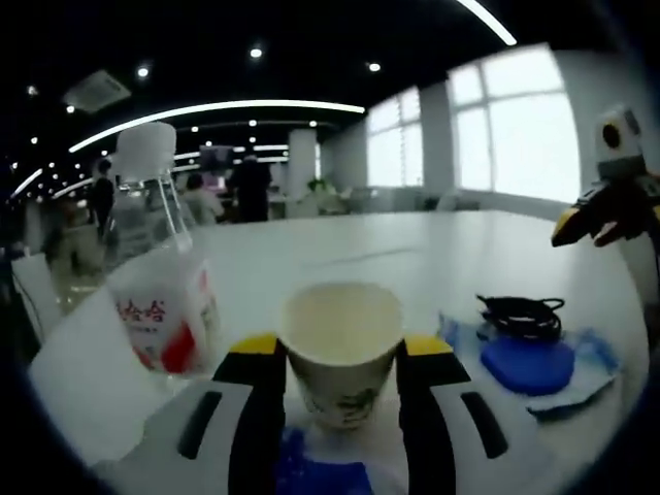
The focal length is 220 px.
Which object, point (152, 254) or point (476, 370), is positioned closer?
point (152, 254)

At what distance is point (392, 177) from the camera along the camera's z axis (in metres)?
3.845

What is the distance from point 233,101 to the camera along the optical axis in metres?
2.897

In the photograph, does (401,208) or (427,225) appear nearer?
(427,225)

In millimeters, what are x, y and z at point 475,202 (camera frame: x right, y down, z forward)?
(1689, -487, 2294)

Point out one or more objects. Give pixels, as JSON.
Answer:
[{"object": "paper cup", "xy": [342, 351]}, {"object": "water bottle", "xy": [160, 284]}]

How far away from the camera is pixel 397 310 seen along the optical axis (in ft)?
0.337

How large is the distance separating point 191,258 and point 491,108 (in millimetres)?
3028

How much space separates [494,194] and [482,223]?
1710 millimetres

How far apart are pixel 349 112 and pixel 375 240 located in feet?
17.293

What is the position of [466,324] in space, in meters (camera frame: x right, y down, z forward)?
(0.130, 0.084, 0.185)

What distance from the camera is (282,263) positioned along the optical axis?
41.2 cm

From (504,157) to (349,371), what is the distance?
2767 mm

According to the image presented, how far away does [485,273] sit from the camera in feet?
1.072

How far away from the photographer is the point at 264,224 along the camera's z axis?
2.922 feet

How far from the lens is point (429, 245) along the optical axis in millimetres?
515

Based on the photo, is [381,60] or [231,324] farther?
[381,60]

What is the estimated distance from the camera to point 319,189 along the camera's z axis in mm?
3390
